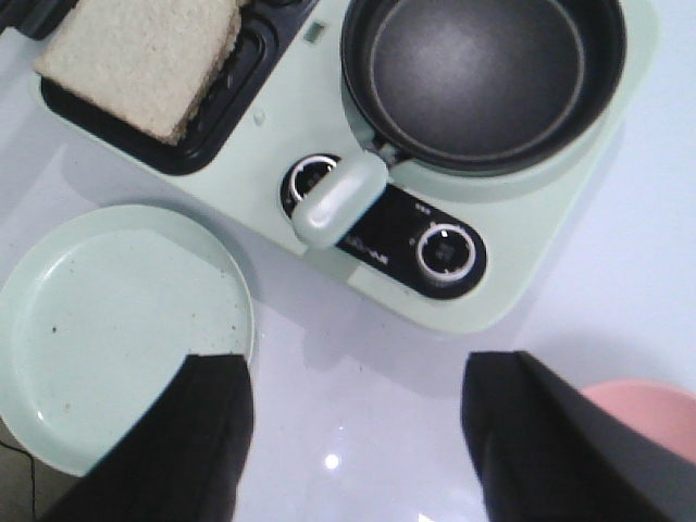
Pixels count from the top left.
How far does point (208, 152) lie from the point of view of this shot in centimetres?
34.2 cm
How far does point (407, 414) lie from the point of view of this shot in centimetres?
35.9 cm
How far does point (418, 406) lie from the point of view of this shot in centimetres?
36.0 cm
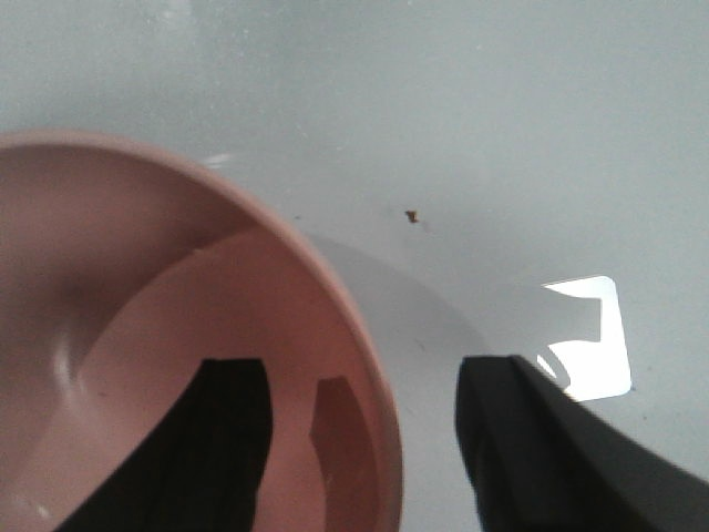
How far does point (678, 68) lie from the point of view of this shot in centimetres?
14.6 cm
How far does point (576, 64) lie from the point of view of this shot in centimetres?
14.9 cm
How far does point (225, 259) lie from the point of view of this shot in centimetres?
16.2 cm
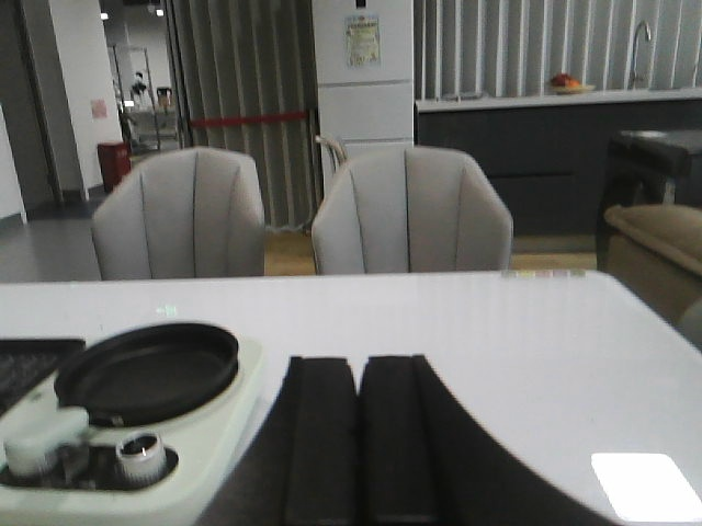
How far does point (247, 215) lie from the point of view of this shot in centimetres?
140.4 cm
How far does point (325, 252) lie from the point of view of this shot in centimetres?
127.3 cm
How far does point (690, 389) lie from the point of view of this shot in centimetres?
57.3 cm
